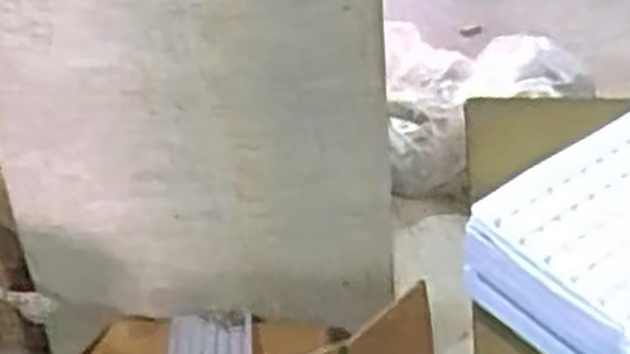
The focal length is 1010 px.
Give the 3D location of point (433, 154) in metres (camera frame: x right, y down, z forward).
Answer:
(0.194, -0.036, 1.637)

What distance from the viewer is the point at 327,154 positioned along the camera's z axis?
115.0 centimetres

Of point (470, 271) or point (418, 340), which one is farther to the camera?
point (418, 340)

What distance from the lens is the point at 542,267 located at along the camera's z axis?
43.7cm

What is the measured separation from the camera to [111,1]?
1006mm

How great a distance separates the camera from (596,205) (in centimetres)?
45.4

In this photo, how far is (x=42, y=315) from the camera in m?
1.110

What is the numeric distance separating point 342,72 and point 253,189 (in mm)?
188

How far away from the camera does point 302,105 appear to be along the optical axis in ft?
3.614

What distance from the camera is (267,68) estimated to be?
1063mm

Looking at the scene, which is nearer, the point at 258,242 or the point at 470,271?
the point at 470,271

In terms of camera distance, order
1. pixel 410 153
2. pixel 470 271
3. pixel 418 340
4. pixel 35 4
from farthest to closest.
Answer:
pixel 410 153
pixel 418 340
pixel 35 4
pixel 470 271

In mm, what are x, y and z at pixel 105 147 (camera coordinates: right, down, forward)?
(-234, -34, 1142)

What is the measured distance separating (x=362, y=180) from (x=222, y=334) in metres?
0.264

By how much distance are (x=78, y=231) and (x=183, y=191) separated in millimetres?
140

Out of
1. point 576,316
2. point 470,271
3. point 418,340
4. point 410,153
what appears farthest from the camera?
point 410,153

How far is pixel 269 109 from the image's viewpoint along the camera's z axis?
3.612ft

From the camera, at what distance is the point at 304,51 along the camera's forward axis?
104.9cm

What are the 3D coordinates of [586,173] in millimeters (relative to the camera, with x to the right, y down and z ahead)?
(128, -1, 468)

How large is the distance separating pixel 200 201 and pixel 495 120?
607 mm

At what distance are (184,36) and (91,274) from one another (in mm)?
359

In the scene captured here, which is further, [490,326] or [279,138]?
[279,138]
